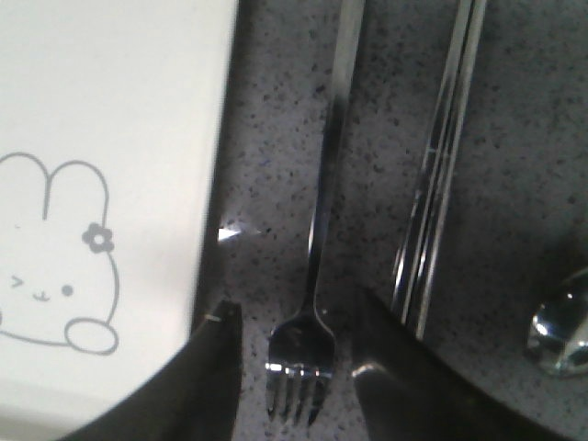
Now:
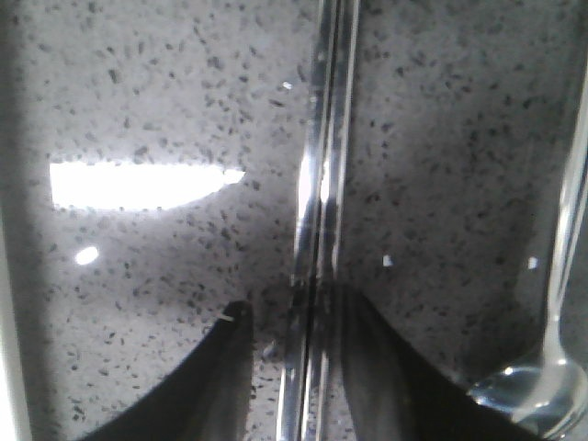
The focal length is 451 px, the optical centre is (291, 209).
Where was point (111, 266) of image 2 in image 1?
[277, 174]
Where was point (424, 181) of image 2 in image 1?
[519, 132]
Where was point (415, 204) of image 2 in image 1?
[511, 149]
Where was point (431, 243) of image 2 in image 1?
[521, 181]
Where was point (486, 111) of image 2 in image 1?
[566, 85]
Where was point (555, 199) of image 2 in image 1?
out of view
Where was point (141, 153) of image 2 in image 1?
[317, 90]
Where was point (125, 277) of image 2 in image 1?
[285, 184]
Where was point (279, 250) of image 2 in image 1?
[405, 174]
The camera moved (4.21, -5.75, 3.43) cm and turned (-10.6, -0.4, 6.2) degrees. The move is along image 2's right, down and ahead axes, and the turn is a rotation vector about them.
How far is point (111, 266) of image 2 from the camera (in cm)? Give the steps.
Match in image 1: (277, 174)
Lens distortion: small
With the camera's turn undone = (277, 174) rotated by (10.6, 0.4, -6.2) degrees = (271, 90)
Parallax in y = 90 - 266 = -176 px
Pixels from centre = 90 - 209 = -119 px
Depth = (focal length * move down - pixels from centre * move ahead) / parallax = (451 * (-5.75) - (-119) * 3.43) / (-176) = (-2593.25 - (-408.17)) / (-176) = -2185.08 / (-176) = 12.4 cm
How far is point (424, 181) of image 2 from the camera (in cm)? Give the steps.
Match in image 1: (519, 132)
Lens distortion: small
With the camera's turn undone = (519, 132) rotated by (10.6, 0.4, -6.2) degrees = (521, 15)
Parallax in y = 15 - 181 = -166 px
Pixels from centre = 15 - 209 = -194 px
Depth = (focal length * move down - pixels from centre * move ahead) / parallax = (451 * (-5.75) - (-194) * 3.43) / (-166) = (-2593.25 - (-665.42)) / (-166) = -1927.83 / (-166) = 11.6 cm
